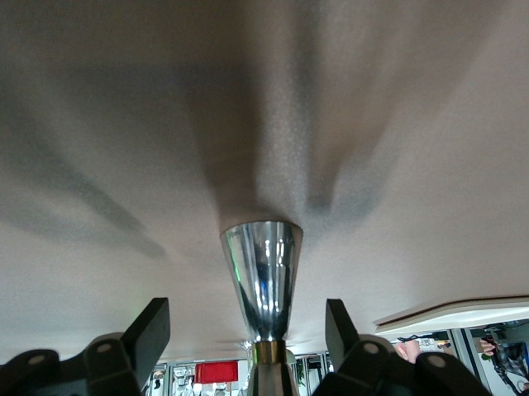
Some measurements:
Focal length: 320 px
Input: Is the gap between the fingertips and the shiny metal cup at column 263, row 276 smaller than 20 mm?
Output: no
